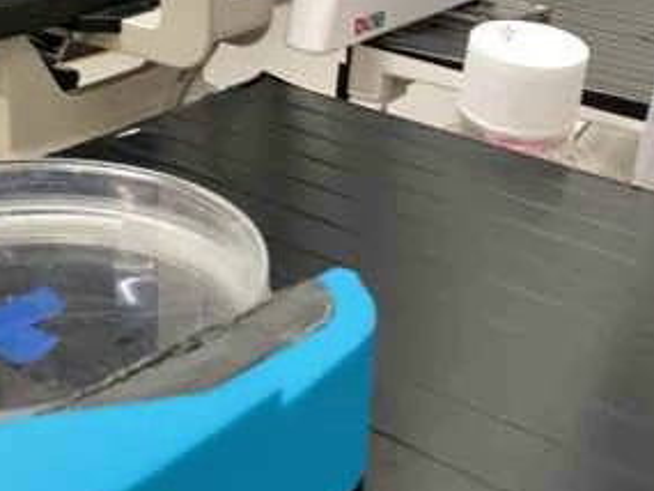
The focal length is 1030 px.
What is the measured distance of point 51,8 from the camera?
396mm

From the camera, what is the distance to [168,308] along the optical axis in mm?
216

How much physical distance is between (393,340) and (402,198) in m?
0.076

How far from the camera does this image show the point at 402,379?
0.209 meters

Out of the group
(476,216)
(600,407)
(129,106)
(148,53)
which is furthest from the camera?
(129,106)

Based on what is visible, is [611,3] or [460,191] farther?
[611,3]

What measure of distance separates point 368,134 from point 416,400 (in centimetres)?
14.8

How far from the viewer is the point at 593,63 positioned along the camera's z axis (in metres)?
0.425

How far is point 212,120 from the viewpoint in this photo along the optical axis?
34.4 centimetres

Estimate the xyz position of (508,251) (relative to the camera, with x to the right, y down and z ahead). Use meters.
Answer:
(0.046, 0.002, 0.262)

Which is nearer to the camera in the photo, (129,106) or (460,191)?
(460,191)

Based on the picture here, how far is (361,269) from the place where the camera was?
250 mm

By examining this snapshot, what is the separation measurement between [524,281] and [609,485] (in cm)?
7.4

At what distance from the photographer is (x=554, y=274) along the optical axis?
25.2cm

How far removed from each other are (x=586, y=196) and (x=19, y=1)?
0.221m

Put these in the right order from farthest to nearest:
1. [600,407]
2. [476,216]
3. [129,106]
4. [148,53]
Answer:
[129,106]
[148,53]
[476,216]
[600,407]

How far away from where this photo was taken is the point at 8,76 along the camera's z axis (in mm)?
409

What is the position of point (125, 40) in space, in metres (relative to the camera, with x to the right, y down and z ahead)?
(-0.079, -0.081, 0.409)

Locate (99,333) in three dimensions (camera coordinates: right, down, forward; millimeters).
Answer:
(-44, 17, 207)

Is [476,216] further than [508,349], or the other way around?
[476,216]

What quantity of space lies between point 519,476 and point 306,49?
253 mm

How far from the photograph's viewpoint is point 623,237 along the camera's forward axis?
27.3 cm

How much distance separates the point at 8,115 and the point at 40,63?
0.081 feet
